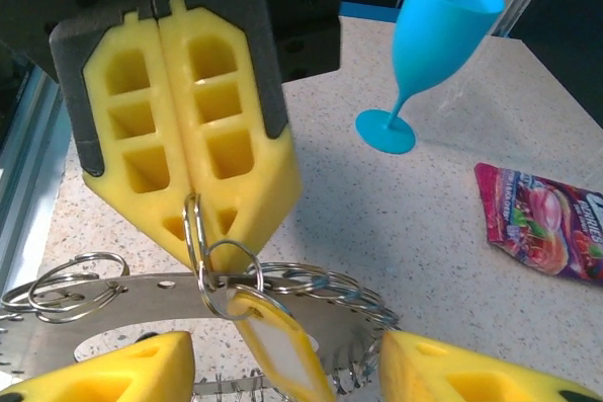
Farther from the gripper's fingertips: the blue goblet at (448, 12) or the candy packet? The candy packet.
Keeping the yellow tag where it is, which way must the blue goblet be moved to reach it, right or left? Left.
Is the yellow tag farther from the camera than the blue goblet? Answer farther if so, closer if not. Closer.
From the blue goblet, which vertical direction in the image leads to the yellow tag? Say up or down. Down.
